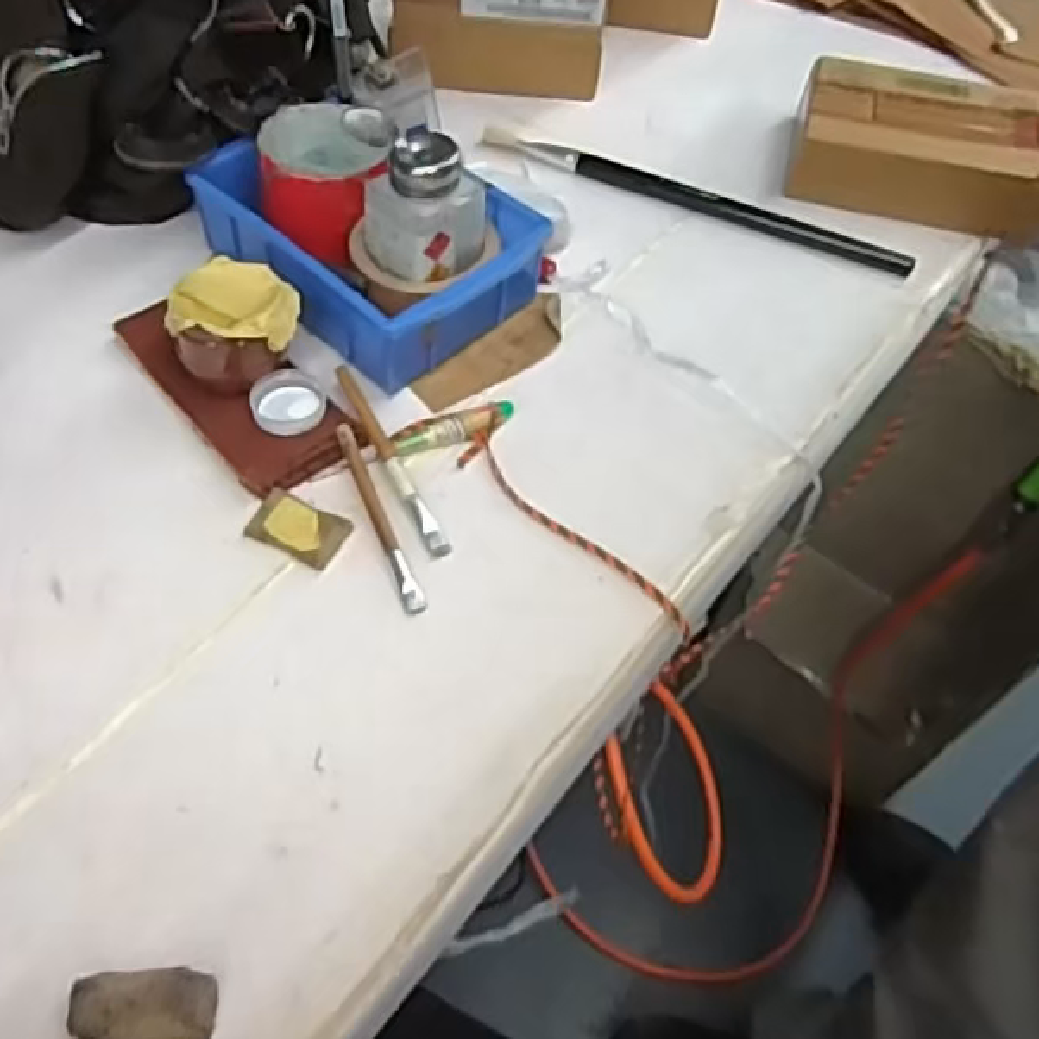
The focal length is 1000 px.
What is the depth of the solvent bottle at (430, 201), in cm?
56.6
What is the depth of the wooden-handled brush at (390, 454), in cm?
53.4
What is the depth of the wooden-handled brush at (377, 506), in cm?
50.7
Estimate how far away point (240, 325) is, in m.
0.53
